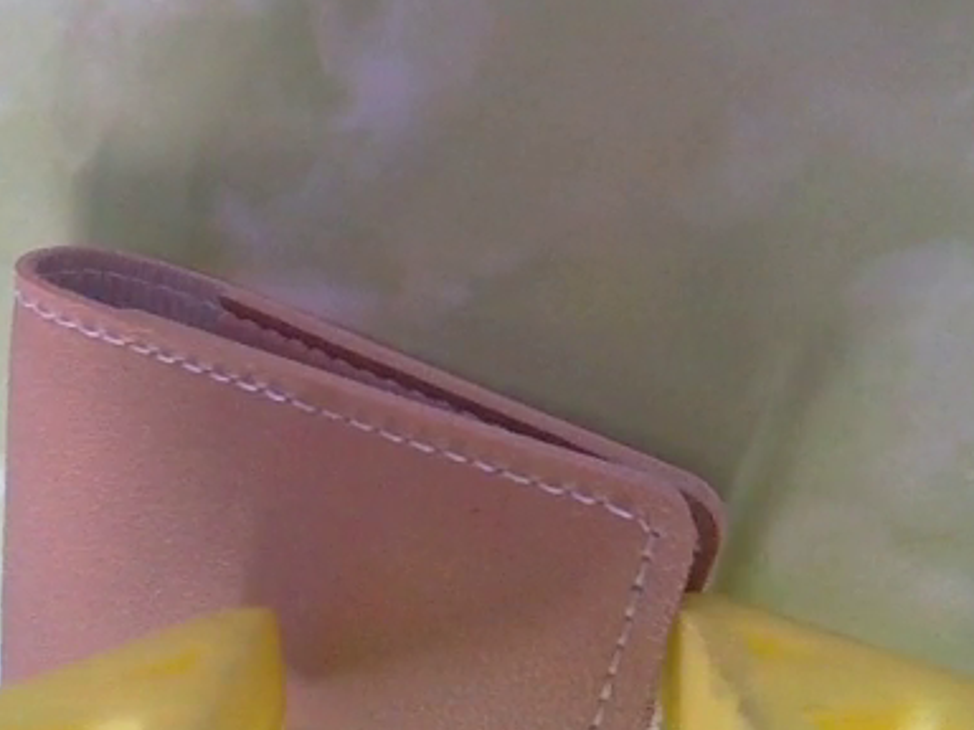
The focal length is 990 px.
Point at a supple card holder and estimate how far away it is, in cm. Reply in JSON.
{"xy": [475, 569], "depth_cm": 8.7}
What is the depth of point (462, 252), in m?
0.100
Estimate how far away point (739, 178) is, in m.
0.088
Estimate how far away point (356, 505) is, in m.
0.090
